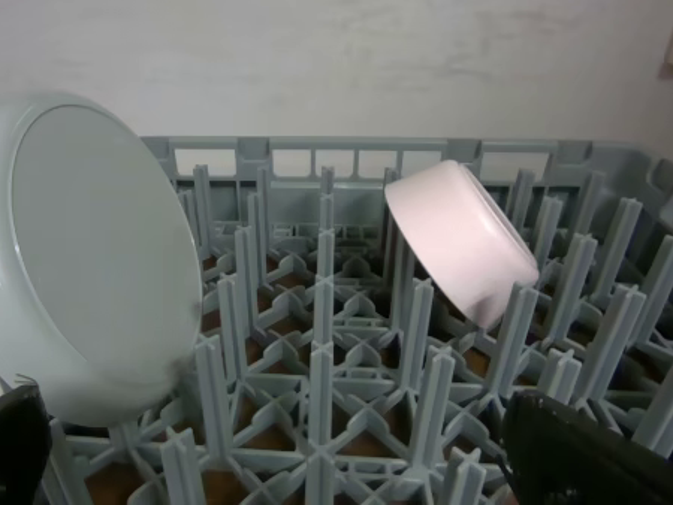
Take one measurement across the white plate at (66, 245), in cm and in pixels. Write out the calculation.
Real size ≈ 15.5 cm
Edge pixels: (16, 100), (122, 419)
Size in pixels = √((122 - 16)² + (419 - 100)²) = 336 px
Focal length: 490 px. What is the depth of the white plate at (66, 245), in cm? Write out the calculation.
Distance = focal length · real size / size in pixels = 490 · 15.5 / 336 = 22.6 cm
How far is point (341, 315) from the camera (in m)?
0.357
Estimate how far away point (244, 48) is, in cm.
55.7
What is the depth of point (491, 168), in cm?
47.6
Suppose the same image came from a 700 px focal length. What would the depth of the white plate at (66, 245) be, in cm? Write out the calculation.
Distance = focal length · real size / size in pixels = 700 · 15.5 / 336 = 32.3 cm
